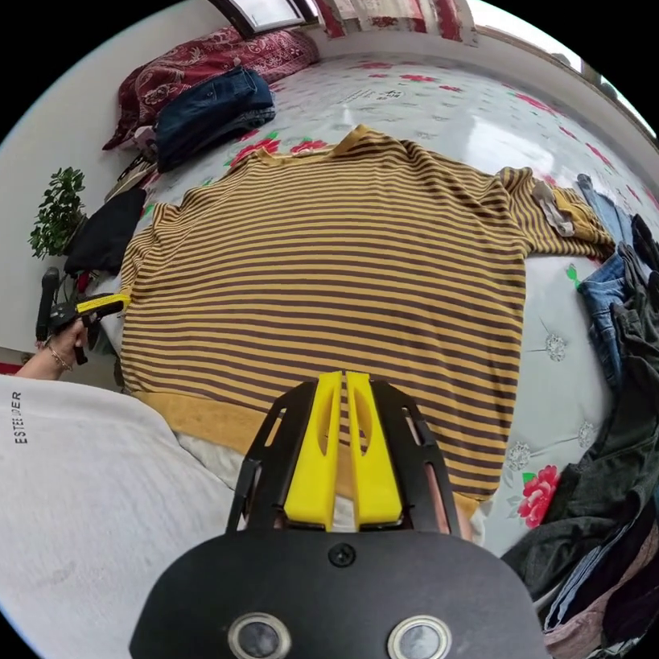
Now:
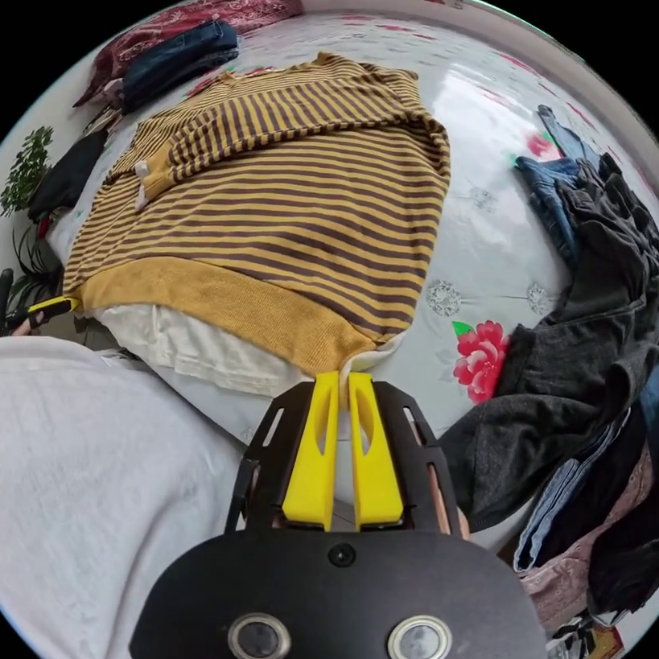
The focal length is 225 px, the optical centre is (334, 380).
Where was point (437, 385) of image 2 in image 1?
[505, 522]
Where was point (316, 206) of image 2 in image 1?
[420, 374]
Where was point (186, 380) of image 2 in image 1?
hidden
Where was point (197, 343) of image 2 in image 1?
hidden
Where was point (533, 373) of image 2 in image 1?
[573, 503]
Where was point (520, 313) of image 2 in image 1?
[571, 452]
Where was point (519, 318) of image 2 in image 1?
[570, 457]
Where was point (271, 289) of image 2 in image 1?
hidden
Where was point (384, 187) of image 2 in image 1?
[478, 349]
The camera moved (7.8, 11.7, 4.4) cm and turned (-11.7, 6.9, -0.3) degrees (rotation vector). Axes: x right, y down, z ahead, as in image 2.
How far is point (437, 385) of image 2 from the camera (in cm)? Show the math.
Match in image 1: (505, 522)
Lens distortion: too large to triangulate
Depth ≈ 19.4 cm
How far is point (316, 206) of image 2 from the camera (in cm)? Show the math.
Match in image 1: (420, 374)
Lens distortion: too large to triangulate
Depth ≈ 18.2 cm
